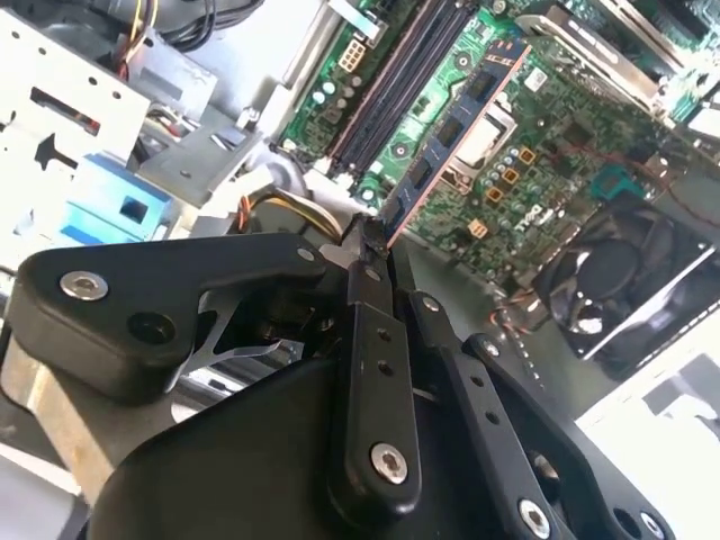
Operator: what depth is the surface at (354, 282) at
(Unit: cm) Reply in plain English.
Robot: Depth: 11.5 cm.
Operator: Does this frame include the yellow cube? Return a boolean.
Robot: false
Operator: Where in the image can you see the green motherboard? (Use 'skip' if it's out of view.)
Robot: (563, 125)
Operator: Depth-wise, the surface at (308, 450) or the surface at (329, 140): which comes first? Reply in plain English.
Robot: Going with the surface at (308, 450).
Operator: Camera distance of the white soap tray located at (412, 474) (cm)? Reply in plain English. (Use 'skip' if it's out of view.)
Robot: skip
